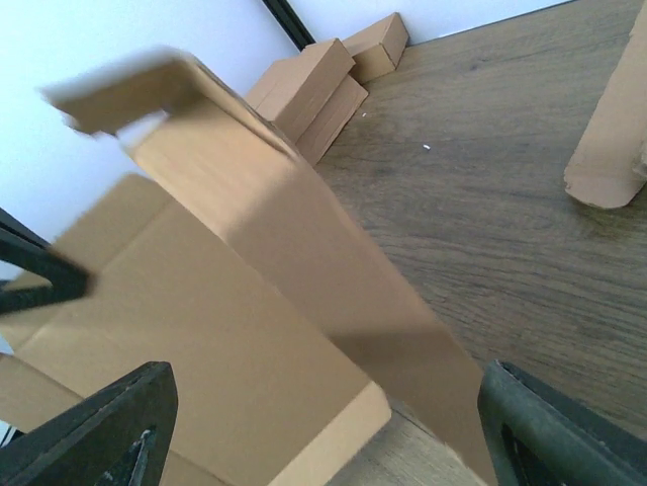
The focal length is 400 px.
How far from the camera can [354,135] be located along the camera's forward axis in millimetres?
621

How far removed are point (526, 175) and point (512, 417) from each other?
0.345m

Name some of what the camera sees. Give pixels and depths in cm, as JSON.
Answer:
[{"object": "box", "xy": [253, 334], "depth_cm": 25.4}]

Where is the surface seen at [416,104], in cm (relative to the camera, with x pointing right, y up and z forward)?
(13.5, 19.7, 56.3)

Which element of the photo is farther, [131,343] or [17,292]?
[131,343]

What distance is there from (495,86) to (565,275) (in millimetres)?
284

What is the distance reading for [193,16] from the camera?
0.718 metres

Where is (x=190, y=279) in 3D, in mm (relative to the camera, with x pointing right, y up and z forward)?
(-78, -22, 234)

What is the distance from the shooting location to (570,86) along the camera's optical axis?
1.323 feet

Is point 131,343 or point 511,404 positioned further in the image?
point 131,343

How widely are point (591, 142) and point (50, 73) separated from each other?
731mm

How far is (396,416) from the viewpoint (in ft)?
1.034

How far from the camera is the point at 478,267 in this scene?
1.136 feet

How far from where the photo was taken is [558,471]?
6.6 cm

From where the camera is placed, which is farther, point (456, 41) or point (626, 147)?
point (456, 41)

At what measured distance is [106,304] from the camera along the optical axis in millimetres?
225

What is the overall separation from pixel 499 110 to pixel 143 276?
41.5 cm

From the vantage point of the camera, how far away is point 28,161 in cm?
60.7
